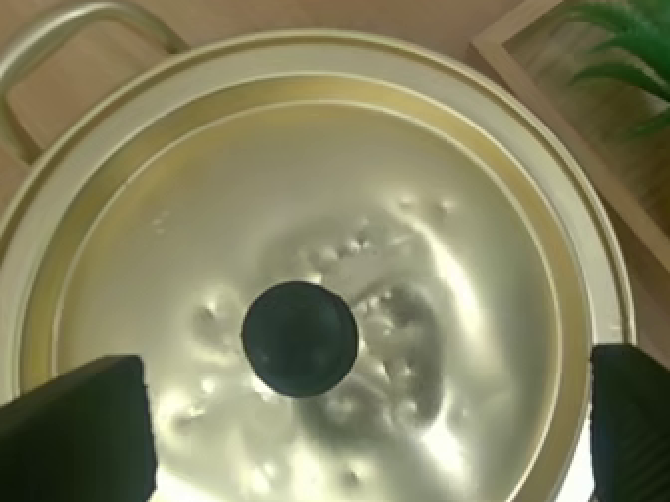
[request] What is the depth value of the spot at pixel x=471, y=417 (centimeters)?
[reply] around 19.9 centimeters
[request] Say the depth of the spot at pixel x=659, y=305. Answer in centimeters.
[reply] around 27.1 centimeters
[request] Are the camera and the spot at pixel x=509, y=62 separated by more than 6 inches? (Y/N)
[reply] Y
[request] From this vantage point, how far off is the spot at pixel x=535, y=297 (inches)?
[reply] around 8.0 inches
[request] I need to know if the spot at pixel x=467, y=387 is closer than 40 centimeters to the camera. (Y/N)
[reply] Y
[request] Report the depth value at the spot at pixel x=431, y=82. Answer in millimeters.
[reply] around 212 millimeters
